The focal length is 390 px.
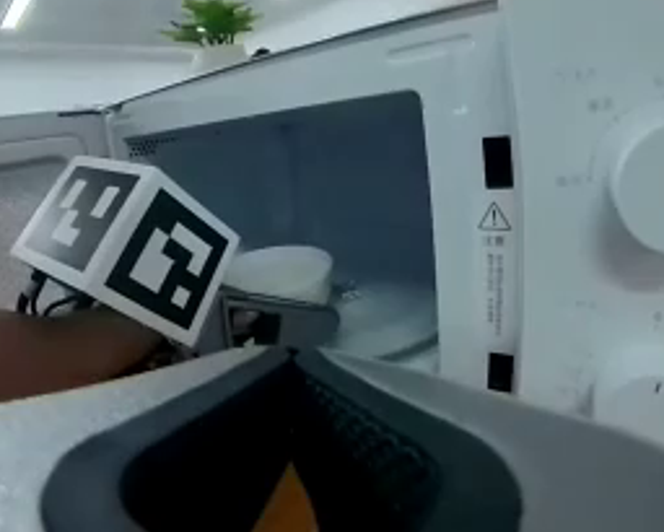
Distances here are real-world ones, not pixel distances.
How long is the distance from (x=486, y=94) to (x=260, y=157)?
381mm

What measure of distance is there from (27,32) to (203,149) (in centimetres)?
612.3

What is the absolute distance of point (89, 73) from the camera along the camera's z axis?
4.625 metres

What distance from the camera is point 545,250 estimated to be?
133mm

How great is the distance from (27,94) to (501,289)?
243.73 inches

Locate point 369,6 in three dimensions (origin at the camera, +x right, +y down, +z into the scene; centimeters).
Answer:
(51.5, -314.4, 410.9)

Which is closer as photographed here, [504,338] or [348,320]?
[504,338]

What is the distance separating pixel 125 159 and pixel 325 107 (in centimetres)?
22.3

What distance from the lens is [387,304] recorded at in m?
0.362

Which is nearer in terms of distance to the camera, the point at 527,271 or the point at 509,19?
the point at 509,19

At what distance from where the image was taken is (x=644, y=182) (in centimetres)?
9.5

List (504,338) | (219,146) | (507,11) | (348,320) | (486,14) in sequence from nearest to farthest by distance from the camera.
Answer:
(507,11) → (486,14) → (504,338) → (348,320) → (219,146)

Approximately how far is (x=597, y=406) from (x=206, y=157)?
15.88 inches

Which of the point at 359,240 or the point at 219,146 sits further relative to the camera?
the point at 359,240

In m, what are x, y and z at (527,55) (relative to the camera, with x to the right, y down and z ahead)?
(0.067, -0.066, 0.110)

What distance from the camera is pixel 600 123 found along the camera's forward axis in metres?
0.105

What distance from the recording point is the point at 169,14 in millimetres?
4382

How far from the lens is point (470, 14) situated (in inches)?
5.40

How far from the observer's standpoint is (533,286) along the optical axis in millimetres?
141

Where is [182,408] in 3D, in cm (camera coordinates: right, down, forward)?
(-3.0, 3.0, 7.9)

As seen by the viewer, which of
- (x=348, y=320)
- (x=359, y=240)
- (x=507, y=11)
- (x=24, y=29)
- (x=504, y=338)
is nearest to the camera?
(x=507, y=11)

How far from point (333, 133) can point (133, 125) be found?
0.830ft

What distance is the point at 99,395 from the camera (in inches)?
3.07
